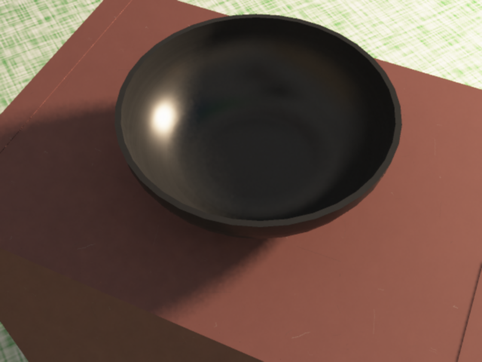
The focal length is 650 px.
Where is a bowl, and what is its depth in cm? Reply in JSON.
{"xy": [257, 124], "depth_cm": 35.9}
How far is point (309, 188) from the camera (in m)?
0.332
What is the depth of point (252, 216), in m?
0.321
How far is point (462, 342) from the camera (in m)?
0.287
